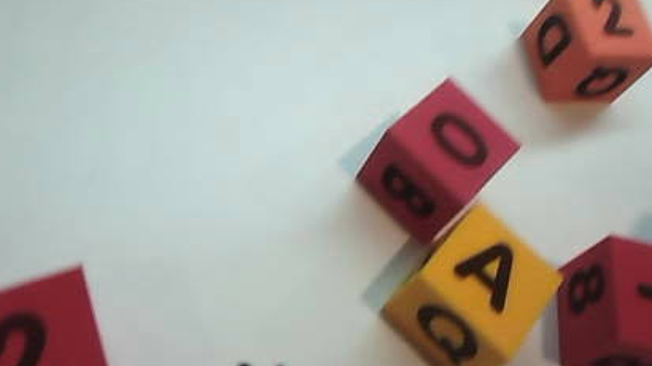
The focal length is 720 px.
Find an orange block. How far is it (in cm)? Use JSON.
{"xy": [590, 43], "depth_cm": 40.7}
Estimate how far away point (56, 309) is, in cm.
26.1
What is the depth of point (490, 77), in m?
0.443
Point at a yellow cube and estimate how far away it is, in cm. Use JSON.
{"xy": [466, 309], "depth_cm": 30.4}
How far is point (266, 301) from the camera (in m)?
0.334
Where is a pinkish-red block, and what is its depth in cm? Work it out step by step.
Location: (438, 155)
Edges: (385, 209), (482, 112)
Apparent size = sqrt((482 - 385)**2 + (209 - 112)**2) = 137 px
Actual size ~ 7.0 cm
Depth = focal length * actual size / apparent size = 720 * 7.0 / 137 = 36.8 cm
